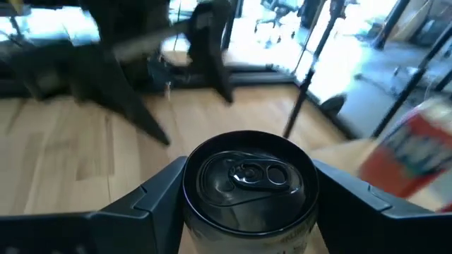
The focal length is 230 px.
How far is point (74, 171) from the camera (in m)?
0.286
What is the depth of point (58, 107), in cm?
36.4
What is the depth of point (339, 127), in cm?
46.5
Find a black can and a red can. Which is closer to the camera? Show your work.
Black can: pixel (250, 182), depth ≈ 8.5 cm
Red can: pixel (410, 158), depth ≈ 24.1 cm
Comparison: 8.5 < 24.1
Closer to the camera: black can
